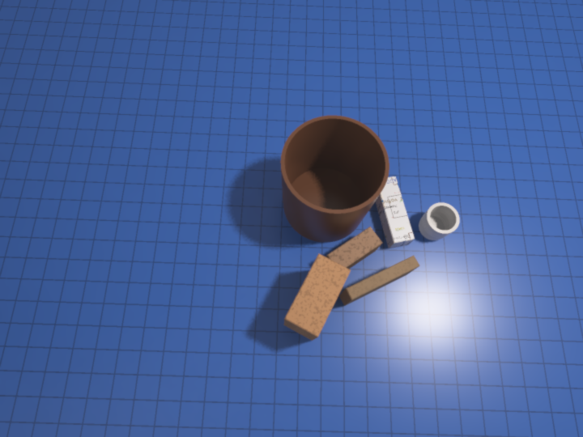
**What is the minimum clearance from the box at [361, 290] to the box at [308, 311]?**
4 millimeters

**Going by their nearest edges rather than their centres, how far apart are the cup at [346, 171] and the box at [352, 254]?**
8 millimeters

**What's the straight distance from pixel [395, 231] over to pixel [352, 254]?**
53 millimeters

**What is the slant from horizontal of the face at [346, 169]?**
88°

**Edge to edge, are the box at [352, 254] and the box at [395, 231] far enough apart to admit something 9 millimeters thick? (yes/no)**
yes

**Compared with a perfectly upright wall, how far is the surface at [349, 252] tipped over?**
90°

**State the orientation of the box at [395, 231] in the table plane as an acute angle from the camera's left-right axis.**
79°

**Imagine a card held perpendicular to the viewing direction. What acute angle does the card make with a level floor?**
19°

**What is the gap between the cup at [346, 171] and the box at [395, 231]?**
10 millimeters

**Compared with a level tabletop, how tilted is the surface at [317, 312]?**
0°

